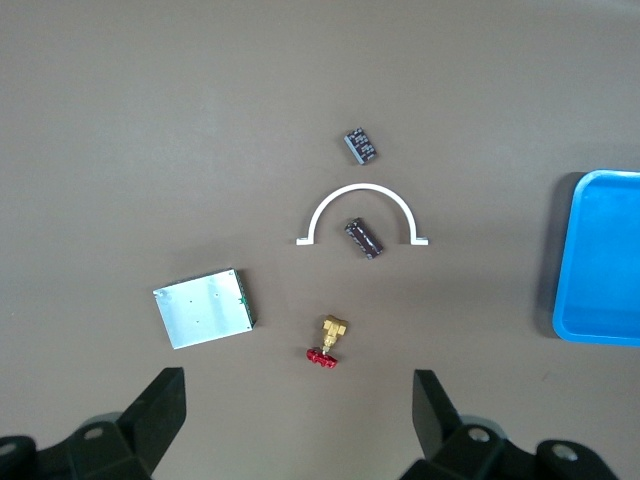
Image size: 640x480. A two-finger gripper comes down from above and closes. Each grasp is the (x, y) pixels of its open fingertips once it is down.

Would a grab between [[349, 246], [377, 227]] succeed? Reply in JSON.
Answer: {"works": true}

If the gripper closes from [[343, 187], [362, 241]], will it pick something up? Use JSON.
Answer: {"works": false, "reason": "finger_hits_object"}

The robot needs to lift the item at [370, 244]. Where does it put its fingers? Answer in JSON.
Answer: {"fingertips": [[351, 246], [375, 228]]}

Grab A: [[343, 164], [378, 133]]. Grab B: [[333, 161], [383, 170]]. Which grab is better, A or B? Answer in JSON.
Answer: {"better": "A", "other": "slips"}

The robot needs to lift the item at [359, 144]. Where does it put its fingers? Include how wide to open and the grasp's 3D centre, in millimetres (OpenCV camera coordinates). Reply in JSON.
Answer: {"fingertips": [[345, 156], [373, 137]], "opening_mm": 49, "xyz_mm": [55, -145, 578]}

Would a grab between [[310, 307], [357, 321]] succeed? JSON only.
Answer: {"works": false, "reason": "slips"}

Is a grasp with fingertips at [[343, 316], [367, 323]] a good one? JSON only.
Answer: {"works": false, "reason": "slips"}

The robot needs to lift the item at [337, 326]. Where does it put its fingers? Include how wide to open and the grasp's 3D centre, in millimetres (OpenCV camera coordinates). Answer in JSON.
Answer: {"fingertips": [[317, 335], [341, 342]], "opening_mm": 40, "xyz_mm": [10, 151, 621]}

